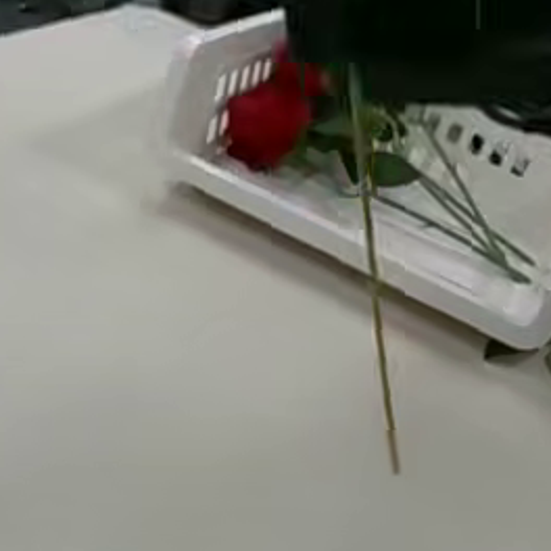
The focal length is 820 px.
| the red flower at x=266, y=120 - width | 8.1 centimeters |
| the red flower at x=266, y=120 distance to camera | 72.6 centimeters |
